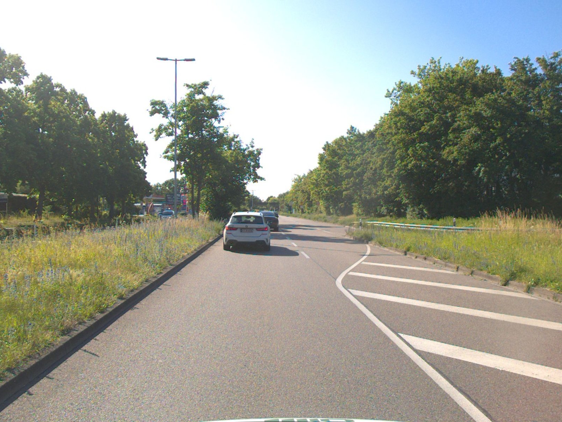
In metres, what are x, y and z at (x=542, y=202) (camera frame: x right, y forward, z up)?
(19.92, 43.34, 0.65)

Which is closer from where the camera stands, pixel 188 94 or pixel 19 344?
pixel 19 344

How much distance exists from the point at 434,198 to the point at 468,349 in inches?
1841

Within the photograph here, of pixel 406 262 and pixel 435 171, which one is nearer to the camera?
pixel 406 262

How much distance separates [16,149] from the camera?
159 feet

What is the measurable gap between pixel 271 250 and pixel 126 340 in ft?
49.9

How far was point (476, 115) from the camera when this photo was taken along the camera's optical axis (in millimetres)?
42178

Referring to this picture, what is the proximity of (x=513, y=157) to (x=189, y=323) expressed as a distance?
131 ft

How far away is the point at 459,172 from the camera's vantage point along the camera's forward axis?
4714 cm

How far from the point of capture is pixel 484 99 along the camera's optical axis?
42.0m

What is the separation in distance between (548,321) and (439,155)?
41157 millimetres

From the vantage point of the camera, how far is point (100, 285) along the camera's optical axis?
8.96 metres

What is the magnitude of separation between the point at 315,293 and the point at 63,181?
5875 centimetres

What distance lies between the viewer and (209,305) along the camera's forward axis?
915 cm

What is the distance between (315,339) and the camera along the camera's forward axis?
682cm

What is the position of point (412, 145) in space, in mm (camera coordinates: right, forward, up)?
(12294, 53073, 5874)

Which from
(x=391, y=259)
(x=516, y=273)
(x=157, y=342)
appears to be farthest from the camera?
(x=391, y=259)

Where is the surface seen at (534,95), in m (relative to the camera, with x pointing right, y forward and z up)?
(18.37, 41.13, 7.96)

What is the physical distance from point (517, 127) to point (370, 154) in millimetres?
28742

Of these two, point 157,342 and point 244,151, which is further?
point 244,151

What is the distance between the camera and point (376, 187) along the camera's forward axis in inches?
2585

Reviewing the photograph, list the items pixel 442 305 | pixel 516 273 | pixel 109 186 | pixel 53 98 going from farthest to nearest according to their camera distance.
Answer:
1. pixel 109 186
2. pixel 53 98
3. pixel 516 273
4. pixel 442 305

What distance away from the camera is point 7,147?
49.7 metres
